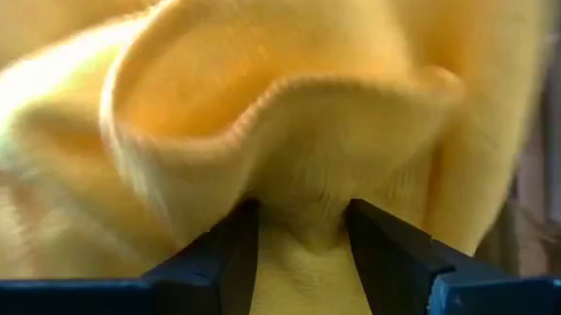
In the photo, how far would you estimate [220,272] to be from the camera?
0.060 meters

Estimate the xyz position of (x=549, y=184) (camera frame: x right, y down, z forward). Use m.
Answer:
(0.171, 0.017, 0.200)

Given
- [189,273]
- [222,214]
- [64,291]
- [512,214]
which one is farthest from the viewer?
[512,214]

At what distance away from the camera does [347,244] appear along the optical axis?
10.8cm

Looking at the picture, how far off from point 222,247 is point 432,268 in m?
0.043

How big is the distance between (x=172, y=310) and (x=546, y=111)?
246 mm

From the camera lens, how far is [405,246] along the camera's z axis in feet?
0.233

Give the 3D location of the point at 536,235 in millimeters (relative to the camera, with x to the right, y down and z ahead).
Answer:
(164, 50, 202)

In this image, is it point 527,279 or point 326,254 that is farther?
point 326,254

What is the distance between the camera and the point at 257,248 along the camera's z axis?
97 millimetres

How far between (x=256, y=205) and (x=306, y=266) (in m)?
0.028

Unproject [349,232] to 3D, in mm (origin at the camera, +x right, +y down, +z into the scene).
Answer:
(22, 24, 103)

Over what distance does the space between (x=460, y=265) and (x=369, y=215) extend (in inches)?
1.16

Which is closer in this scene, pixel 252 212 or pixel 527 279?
pixel 527 279

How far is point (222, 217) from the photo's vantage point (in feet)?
0.287

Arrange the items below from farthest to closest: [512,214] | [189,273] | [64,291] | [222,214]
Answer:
[512,214] > [222,214] > [189,273] > [64,291]

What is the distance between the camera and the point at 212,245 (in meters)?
0.071

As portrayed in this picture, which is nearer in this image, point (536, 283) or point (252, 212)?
point (536, 283)

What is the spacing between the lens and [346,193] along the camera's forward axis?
100 millimetres

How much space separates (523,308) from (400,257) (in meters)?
0.030

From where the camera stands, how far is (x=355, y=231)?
3.79 inches

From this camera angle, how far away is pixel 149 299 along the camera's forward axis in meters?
0.034
